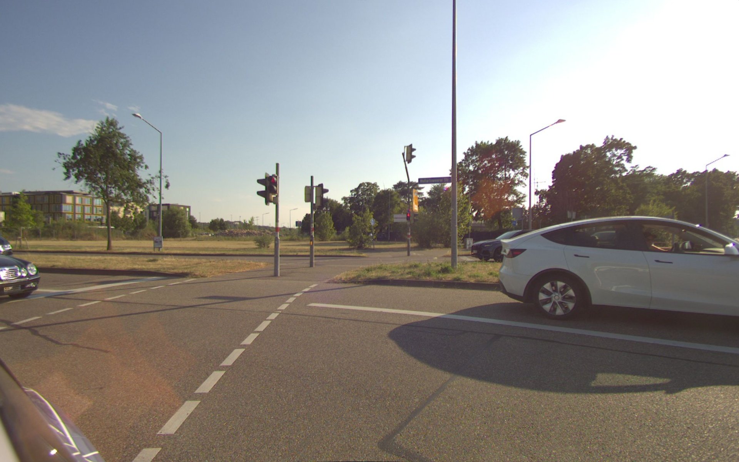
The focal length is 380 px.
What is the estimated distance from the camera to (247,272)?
43.6 feet

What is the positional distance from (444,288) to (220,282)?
20.3 feet

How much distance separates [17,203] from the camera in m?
34.9

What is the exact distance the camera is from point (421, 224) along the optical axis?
35332 mm

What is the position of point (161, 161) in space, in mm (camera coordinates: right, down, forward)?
(-16432, -5339, 31184)

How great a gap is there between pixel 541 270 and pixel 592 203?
198 feet

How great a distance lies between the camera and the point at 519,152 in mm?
71607

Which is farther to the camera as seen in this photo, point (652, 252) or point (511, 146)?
point (511, 146)

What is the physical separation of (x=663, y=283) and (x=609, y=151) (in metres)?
60.0

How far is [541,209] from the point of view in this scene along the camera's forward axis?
207ft

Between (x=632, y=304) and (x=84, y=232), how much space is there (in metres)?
92.7

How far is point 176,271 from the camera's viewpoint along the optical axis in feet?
41.4

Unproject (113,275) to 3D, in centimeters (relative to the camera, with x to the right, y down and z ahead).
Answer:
(-810, 145, 1242)

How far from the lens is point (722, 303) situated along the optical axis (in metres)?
5.13

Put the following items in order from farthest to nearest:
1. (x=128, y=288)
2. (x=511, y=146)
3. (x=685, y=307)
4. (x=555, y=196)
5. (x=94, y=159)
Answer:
(x=511, y=146) > (x=555, y=196) > (x=94, y=159) > (x=128, y=288) > (x=685, y=307)

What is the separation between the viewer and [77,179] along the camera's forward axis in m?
31.8

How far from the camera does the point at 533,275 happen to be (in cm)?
639

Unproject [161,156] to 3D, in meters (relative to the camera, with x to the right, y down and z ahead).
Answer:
(-16.39, -5.74, 31.09)

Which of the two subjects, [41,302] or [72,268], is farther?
[72,268]

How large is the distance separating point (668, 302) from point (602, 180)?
56.3 m

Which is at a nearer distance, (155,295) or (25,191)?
(155,295)

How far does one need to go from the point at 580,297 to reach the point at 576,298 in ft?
0.17

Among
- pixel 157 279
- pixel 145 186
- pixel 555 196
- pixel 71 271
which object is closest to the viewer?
pixel 157 279
